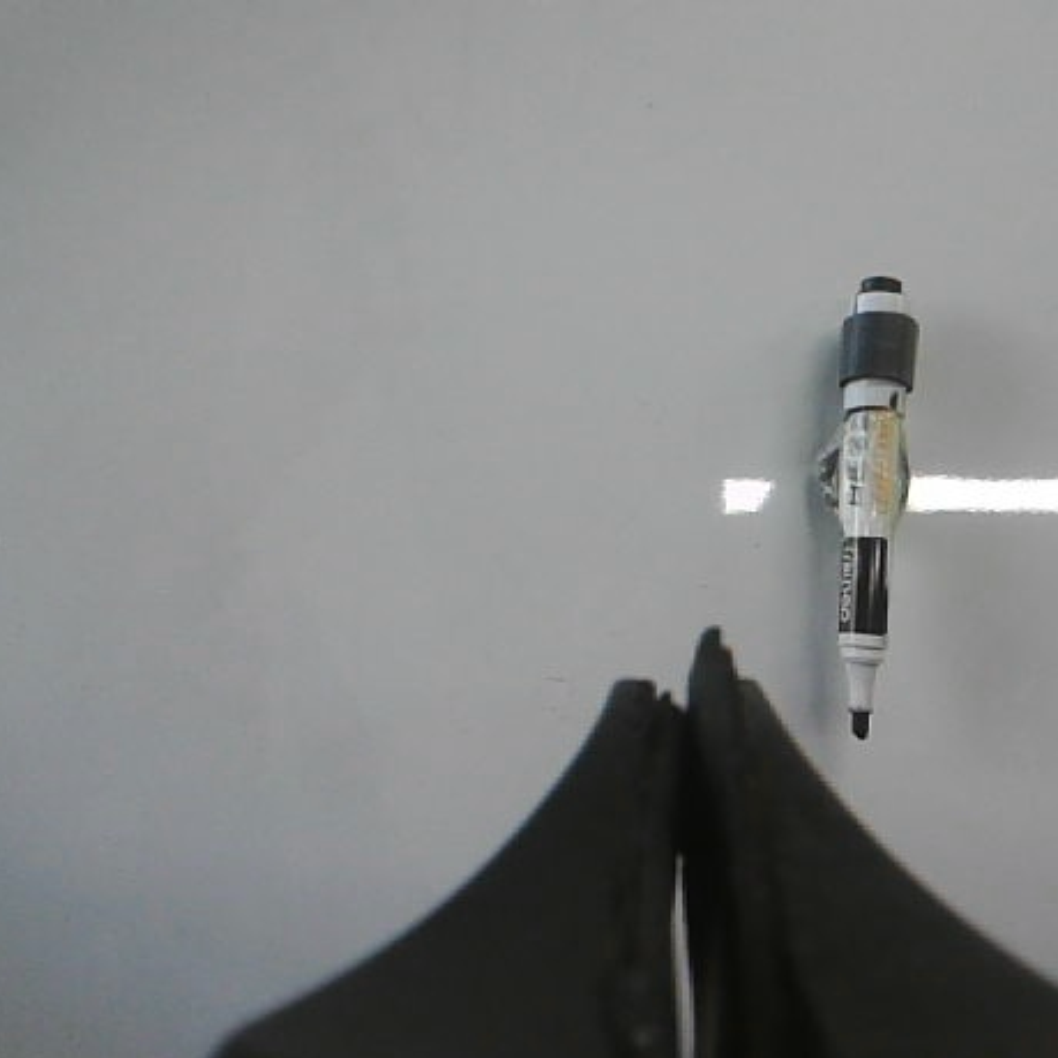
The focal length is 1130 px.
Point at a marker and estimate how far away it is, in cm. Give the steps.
Position in the image: (881, 335)
Opposite edges: (850, 726), (879, 278)
Apparent span = sqrt((879 - 850)**2 + (726 - 278)**2) = 449 px
True span ~ 13.9 cm
Depth = focal length * true span / apparent span = 1130 * 13.9 / 449 = 35.0 cm
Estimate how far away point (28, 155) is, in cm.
36.4
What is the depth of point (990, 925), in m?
0.35
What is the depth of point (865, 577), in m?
0.34
